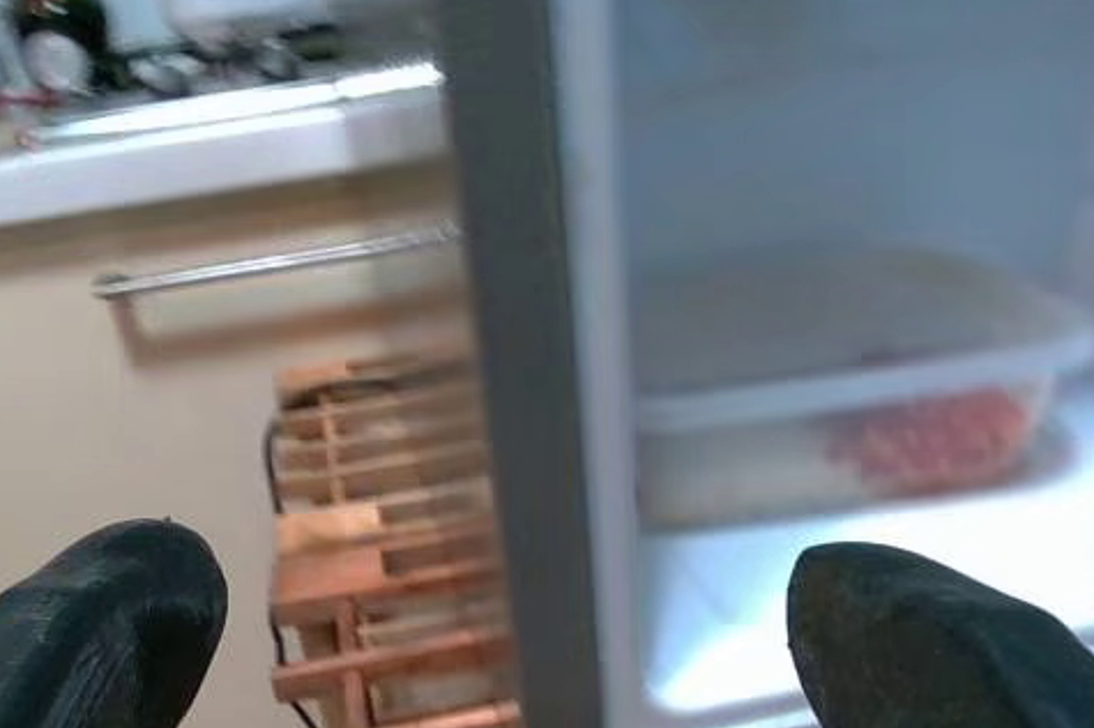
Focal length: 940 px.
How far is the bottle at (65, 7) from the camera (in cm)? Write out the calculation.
Physical size ≈ 8.6 cm
Edges: (14, 18), (100, 1)
Apparent size = sqrt((100 - 14)^2 + (18 - 1)^2) = 88 px
Distance from the camera = focal length * physical size / apparent size = 940 * 8.6 / 88 = 91.9 cm
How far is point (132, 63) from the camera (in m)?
0.86
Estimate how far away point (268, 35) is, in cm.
83.9
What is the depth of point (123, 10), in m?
0.96
